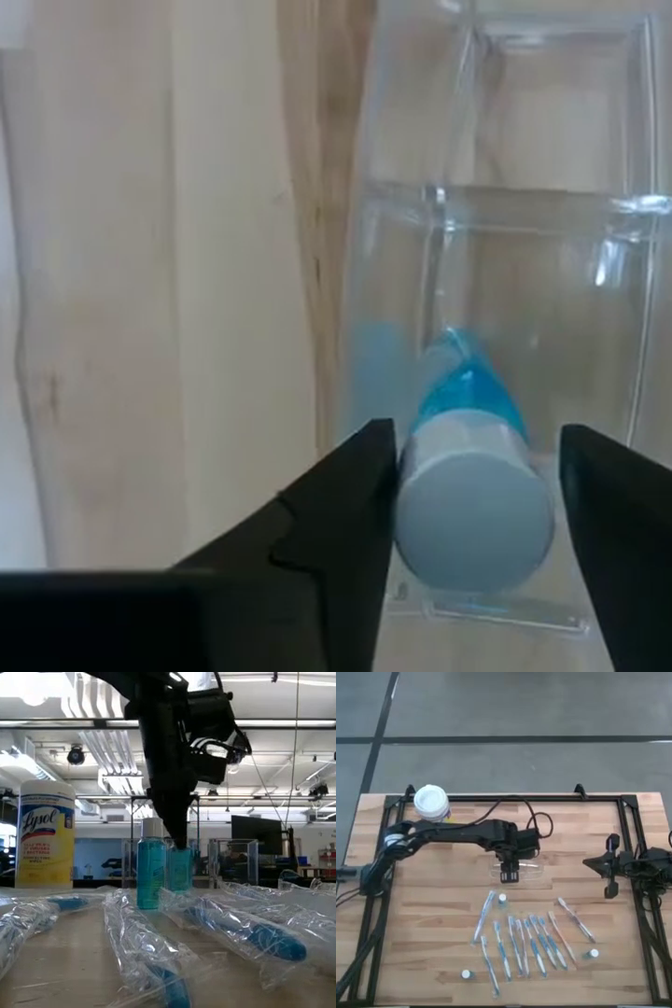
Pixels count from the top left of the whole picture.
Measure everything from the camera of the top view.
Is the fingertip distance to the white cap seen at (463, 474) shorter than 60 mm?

Yes

